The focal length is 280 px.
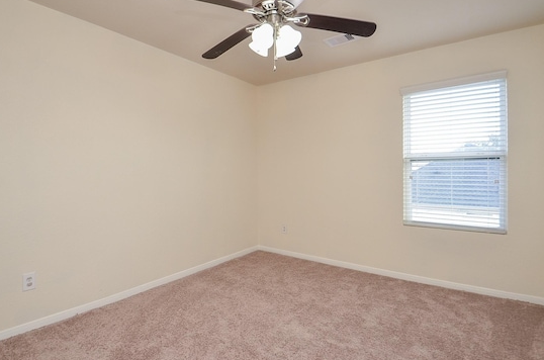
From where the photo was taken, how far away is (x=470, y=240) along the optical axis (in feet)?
8.94

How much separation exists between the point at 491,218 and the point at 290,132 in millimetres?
2479

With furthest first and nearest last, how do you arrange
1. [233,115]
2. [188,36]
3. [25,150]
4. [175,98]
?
[233,115]
[175,98]
[188,36]
[25,150]

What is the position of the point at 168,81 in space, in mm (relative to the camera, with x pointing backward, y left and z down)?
(-3110, 1121, -1069)

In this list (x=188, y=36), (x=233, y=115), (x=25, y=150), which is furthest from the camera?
(x=233, y=115)

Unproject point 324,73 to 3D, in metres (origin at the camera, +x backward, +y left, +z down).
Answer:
(-3.63, -0.67, -1.37)

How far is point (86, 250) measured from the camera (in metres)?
2.49

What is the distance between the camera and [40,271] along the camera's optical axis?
7.31ft

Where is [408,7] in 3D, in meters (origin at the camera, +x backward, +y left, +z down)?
(-2.19, -1.05, -1.33)

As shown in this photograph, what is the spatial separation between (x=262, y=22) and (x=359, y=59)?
1874 mm

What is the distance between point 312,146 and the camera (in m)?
3.78

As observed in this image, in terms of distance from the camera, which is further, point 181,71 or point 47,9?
point 181,71

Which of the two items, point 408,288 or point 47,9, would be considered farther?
point 408,288

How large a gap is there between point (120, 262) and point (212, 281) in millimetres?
939

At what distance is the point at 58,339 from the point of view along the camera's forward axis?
80.5 inches

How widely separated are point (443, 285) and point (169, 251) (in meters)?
2.92

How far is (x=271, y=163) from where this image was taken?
13.8 feet

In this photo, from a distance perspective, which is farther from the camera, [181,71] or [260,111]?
[260,111]

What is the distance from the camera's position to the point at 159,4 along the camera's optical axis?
7.22ft

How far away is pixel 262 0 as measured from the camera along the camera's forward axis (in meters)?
1.58

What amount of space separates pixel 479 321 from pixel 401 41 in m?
2.56

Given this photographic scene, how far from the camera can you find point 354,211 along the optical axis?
3.45 metres

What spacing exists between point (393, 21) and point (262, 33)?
139cm
